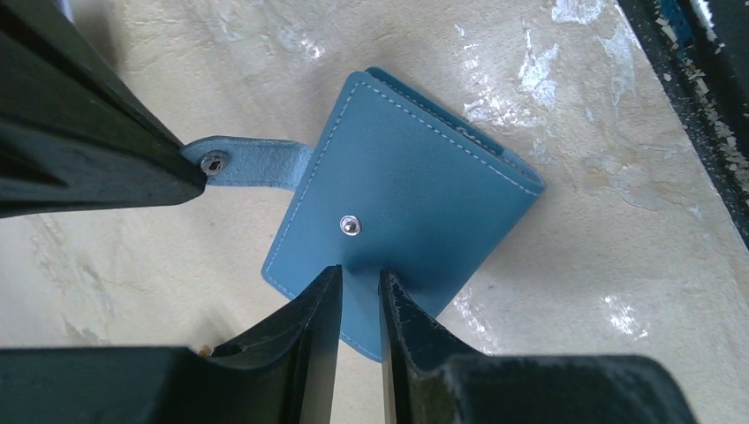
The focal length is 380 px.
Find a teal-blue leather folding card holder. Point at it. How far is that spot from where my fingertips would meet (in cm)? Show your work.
Where the fingertips would meet: pixel (360, 277), depth ~ 14.8 cm
Teal-blue leather folding card holder: pixel (409, 171), depth ~ 13.4 cm
Ahead = object depth - fingertip depth = 13.4 - 14.8 = -1.4 cm
Right of the fingertips ~ 1.8 cm
Down from the fingertips ~ -4.0 cm
Total distance = sqrt(ahead**2 + right**2 + down**2) = sqrt((-1.4)**2 + 1.8**2 + (-4.0)**2) = 4.6 cm
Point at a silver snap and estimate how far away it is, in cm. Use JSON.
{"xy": [214, 162], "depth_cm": 12.5}
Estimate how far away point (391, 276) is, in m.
0.131
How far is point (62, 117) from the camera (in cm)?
7.6
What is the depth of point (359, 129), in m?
0.136
